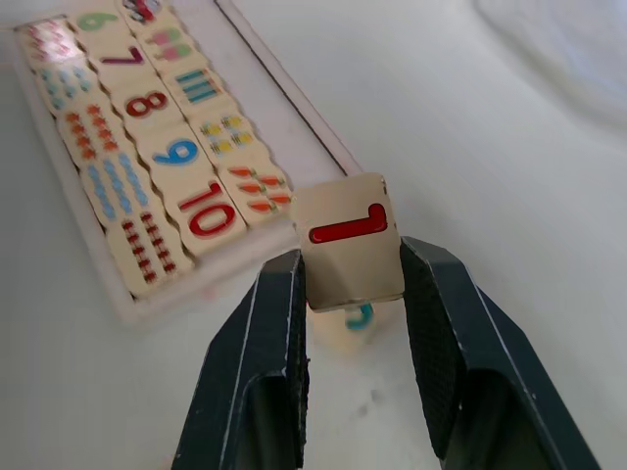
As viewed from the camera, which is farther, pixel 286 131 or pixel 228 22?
pixel 228 22

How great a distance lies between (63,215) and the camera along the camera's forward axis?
17.4 centimetres

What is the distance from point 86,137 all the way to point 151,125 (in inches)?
1.23

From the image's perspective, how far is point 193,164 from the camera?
0.187 metres

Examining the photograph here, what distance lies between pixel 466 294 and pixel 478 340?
0.010 m

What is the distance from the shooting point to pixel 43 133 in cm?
19.0

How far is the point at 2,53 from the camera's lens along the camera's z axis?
0.692 ft

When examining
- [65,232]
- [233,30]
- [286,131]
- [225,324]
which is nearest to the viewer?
[225,324]

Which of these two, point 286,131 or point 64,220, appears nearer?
point 64,220

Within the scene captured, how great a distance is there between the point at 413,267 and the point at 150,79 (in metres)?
0.188

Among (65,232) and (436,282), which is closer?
(436,282)

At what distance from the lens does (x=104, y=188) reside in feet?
0.580

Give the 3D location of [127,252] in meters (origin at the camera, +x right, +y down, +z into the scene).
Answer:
(-0.080, 0.008, 0.165)

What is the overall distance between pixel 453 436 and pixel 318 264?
0.157ft

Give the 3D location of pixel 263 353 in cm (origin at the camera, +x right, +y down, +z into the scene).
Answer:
(-0.8, 2.0, 6.3)

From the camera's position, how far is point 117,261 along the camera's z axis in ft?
0.536

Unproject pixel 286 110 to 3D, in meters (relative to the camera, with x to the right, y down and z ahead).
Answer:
(-0.015, -0.067, 0.211)

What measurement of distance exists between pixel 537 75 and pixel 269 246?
0.673 ft

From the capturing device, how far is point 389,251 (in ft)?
0.316

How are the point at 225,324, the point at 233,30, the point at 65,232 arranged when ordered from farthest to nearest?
the point at 233,30, the point at 65,232, the point at 225,324

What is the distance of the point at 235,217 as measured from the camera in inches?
6.95

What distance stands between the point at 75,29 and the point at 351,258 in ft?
0.749

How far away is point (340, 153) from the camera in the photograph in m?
0.202
